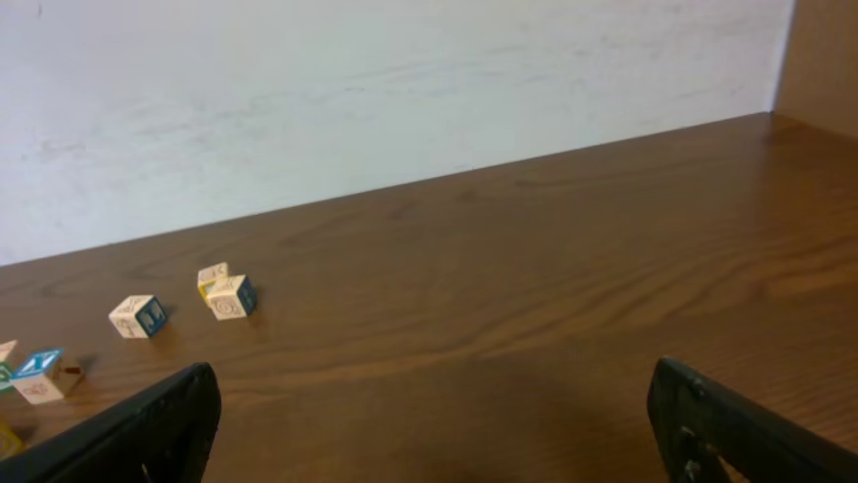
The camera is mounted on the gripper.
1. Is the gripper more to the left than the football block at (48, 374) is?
No.
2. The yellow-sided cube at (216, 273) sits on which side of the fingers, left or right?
Left.
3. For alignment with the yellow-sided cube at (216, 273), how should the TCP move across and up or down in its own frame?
Left by 21.1 cm and down by 13.9 cm.
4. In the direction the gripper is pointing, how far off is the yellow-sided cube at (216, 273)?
Roughly 30.7 cm.
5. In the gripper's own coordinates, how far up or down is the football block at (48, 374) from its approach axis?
Down by 17.4 cm.
